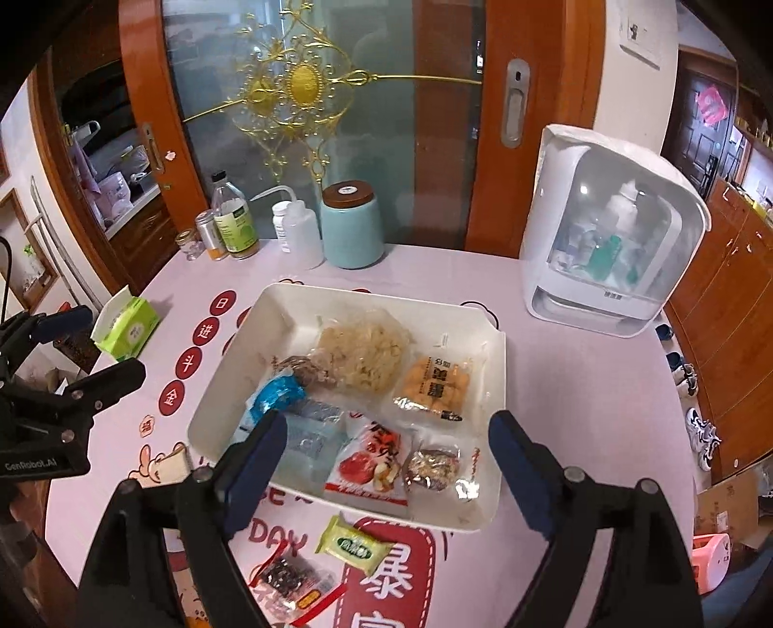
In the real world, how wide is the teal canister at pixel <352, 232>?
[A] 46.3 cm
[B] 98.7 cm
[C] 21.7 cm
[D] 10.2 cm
D
